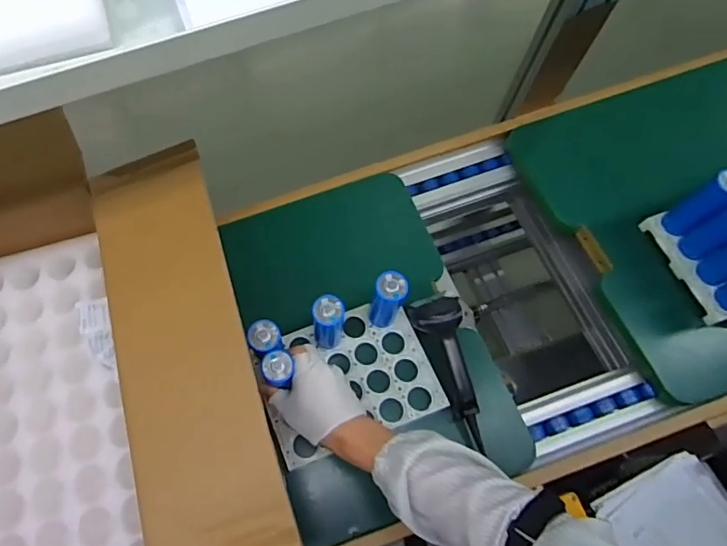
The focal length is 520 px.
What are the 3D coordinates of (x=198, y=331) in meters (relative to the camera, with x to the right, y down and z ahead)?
(-0.170, 0.060, 0.504)

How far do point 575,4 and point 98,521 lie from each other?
913 mm

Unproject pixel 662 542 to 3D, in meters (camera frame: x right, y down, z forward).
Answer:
(0.381, 0.353, 0.745)

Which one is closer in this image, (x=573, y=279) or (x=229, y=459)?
(x=229, y=459)

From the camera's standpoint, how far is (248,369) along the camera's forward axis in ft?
1.62

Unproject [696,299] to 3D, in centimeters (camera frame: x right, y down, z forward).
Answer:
(48.2, 3.9, 85.0)

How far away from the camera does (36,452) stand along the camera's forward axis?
1.943 ft

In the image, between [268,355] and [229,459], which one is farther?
[268,355]

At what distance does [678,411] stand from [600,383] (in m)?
0.10

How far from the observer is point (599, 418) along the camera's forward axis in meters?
0.81

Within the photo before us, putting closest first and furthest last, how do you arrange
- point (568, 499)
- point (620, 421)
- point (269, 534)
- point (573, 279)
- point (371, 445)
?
point (269, 534)
point (371, 445)
point (568, 499)
point (620, 421)
point (573, 279)

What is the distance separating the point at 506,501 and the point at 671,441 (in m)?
0.43

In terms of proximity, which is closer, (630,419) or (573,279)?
(630,419)

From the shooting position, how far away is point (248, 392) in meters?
0.49

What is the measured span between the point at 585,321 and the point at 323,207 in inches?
20.37

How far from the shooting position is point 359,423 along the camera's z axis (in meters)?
0.59

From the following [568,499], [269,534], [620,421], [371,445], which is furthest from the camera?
[620,421]

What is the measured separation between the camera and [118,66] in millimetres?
284

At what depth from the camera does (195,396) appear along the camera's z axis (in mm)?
490

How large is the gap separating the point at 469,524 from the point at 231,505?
22.0cm

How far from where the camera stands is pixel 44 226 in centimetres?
66.3

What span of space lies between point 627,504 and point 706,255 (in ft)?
1.22

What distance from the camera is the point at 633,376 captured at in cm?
84.5
